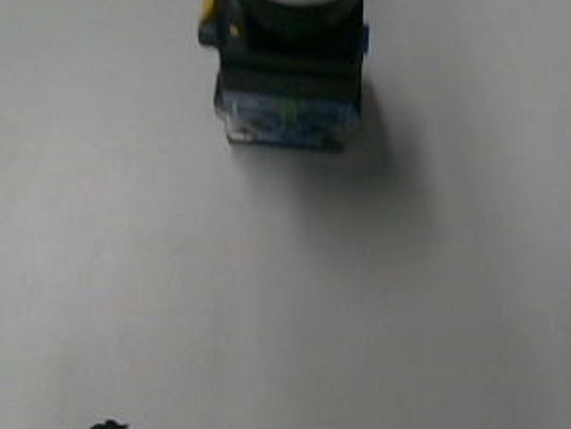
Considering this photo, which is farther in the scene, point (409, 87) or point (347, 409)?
point (409, 87)

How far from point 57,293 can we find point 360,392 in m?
0.079

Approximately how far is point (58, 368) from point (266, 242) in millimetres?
59

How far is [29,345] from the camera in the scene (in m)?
0.183

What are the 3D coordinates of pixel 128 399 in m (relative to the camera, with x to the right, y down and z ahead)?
(-0.037, 0.045, 0.179)

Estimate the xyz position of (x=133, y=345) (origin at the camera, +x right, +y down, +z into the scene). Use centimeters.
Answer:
(-3.7, 3.2, 18.4)

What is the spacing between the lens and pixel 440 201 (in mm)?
202

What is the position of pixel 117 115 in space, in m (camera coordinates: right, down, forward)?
(-0.045, -0.026, 0.209)

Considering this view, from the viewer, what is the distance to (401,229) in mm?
198

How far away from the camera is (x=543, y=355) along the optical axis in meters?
0.186

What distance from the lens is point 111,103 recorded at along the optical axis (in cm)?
21.0

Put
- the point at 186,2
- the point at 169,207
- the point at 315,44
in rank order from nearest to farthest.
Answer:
1. the point at 315,44
2. the point at 169,207
3. the point at 186,2

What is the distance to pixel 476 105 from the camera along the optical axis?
0.214m

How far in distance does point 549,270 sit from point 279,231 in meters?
0.073

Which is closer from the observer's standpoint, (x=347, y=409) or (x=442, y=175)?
(x=347, y=409)

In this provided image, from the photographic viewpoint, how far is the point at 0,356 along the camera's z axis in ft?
0.597

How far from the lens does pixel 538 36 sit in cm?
22.4

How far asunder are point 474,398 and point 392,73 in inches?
3.73

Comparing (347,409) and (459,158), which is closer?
(347,409)

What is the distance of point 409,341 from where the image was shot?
18.6cm

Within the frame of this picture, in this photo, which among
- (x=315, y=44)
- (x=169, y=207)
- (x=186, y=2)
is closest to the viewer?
(x=315, y=44)
